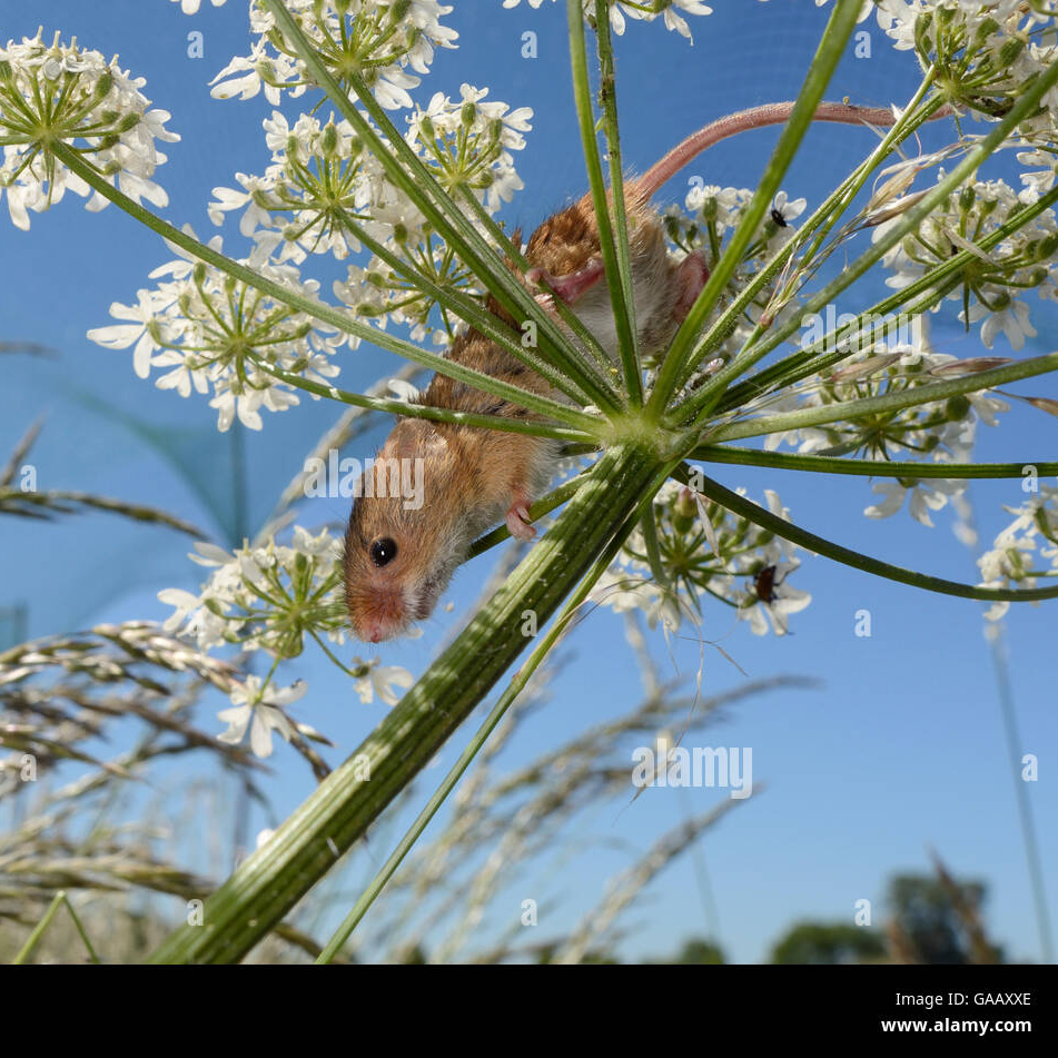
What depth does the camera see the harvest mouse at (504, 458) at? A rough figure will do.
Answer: about 14 centimeters
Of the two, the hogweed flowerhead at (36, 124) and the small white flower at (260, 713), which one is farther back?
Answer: the small white flower
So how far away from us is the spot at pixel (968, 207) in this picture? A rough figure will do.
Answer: about 13 centimeters
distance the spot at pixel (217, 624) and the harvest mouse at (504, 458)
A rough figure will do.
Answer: about 4 centimeters
